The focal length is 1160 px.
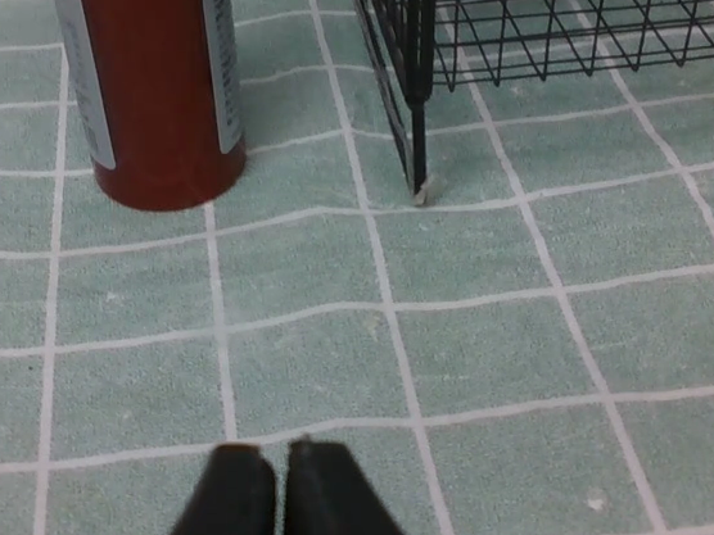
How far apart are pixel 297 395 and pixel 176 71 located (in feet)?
0.327

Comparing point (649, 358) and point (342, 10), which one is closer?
point (649, 358)

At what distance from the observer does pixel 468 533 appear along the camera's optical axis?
0.274m

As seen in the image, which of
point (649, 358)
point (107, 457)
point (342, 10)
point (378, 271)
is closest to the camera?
point (107, 457)

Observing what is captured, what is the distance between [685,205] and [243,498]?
11.04 inches

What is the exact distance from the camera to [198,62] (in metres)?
0.330

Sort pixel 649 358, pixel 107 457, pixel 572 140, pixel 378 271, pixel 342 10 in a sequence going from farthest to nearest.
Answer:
pixel 342 10 > pixel 572 140 > pixel 378 271 > pixel 649 358 > pixel 107 457

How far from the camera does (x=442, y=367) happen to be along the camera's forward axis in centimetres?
31.1

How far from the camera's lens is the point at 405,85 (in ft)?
1.115

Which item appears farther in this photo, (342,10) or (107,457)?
(342,10)

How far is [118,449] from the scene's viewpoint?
29.1 cm

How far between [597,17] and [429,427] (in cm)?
20.0

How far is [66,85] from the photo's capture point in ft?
1.344

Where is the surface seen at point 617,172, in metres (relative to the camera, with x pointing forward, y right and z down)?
(0.369, 0.080, -0.030)

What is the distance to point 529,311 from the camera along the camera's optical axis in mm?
326

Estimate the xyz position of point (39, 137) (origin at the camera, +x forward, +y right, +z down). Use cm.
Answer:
(38.7, -10.8, -4.4)

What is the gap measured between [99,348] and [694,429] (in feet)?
0.512

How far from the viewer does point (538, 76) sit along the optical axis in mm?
407

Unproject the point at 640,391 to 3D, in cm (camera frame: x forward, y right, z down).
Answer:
(30.5, 7.2, 3.2)

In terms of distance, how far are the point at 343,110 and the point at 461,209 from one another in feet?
0.210

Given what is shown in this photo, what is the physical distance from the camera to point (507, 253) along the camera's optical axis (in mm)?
343

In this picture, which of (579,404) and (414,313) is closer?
(579,404)
